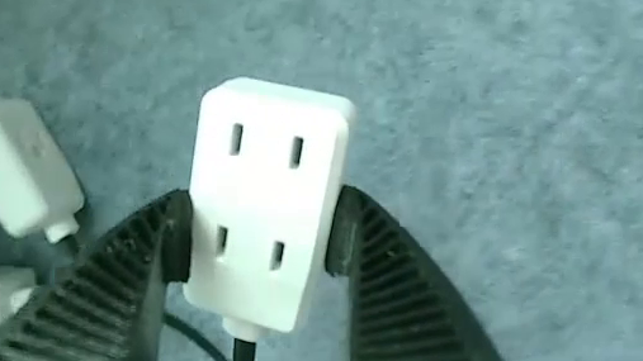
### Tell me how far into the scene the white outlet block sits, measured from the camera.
Approximately 118 mm

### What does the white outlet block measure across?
Approximately 30 mm

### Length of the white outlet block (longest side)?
Approximately 50 mm

